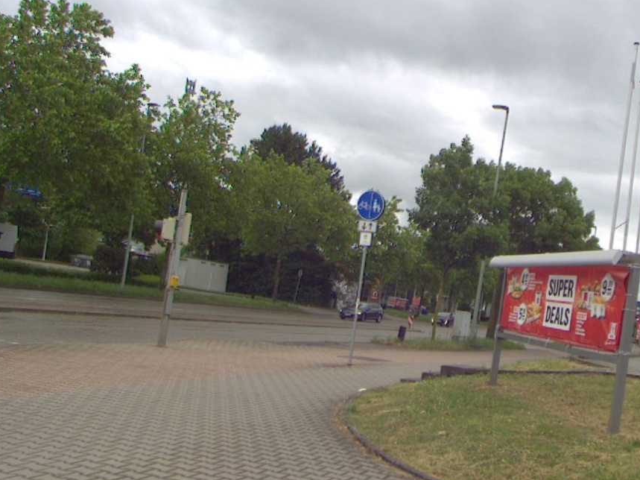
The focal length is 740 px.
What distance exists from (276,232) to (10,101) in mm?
26314

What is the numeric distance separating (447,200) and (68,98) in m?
15.6

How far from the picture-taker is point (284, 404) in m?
8.91

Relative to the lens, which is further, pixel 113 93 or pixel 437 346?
pixel 113 93

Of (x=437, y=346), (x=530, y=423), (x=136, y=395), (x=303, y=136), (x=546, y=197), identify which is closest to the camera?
(x=530, y=423)

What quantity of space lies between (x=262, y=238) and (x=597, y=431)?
173 ft

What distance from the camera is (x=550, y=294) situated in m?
8.24

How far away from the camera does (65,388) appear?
8.52 metres

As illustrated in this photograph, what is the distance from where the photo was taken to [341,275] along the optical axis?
74.6m

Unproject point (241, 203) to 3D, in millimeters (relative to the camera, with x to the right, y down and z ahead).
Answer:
(-4735, -2172, 46889)

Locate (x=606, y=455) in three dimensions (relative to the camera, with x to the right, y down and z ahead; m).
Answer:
(2.40, 1.74, 5.86)

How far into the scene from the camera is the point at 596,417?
7.31m

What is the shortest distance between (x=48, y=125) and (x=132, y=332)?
46.5 ft

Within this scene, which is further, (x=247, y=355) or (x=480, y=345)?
(x=480, y=345)

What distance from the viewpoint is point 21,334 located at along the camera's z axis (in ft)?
50.3

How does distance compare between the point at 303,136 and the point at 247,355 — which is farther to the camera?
the point at 303,136

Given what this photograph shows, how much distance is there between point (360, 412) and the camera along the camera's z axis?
8.47 metres

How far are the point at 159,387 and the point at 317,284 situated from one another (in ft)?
214

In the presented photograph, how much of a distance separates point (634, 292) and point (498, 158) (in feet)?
85.5

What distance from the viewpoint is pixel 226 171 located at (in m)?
47.7

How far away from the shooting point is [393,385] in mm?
12047

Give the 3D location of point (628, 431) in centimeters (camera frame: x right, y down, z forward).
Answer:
(299, 178, 675)

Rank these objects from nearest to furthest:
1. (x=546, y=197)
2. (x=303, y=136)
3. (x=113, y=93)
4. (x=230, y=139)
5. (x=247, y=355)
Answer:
(x=247, y=355), (x=546, y=197), (x=113, y=93), (x=230, y=139), (x=303, y=136)
